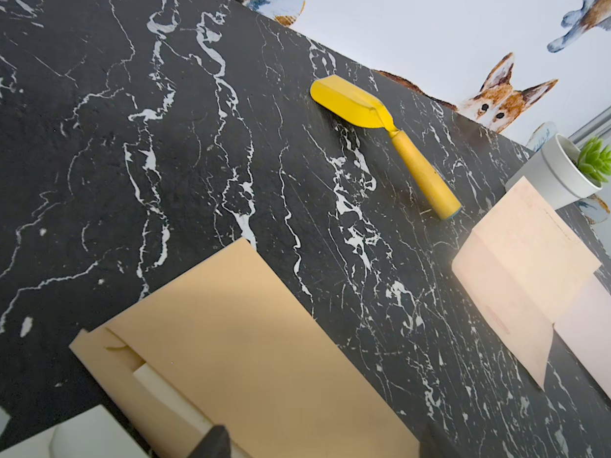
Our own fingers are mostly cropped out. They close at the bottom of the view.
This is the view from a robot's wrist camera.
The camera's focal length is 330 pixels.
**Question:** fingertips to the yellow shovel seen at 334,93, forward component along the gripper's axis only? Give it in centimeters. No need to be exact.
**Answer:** About 31cm along the axis.

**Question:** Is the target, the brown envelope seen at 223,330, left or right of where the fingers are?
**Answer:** Going by the photo, left.

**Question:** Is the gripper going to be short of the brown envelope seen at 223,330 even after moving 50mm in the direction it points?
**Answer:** Yes

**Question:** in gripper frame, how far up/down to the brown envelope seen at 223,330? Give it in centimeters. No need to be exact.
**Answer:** Move the gripper 3cm down.

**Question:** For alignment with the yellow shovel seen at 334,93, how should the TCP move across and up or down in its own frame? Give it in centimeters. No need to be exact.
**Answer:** It's 1cm right and 7cm up.

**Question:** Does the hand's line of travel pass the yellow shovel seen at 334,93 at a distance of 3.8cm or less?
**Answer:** No

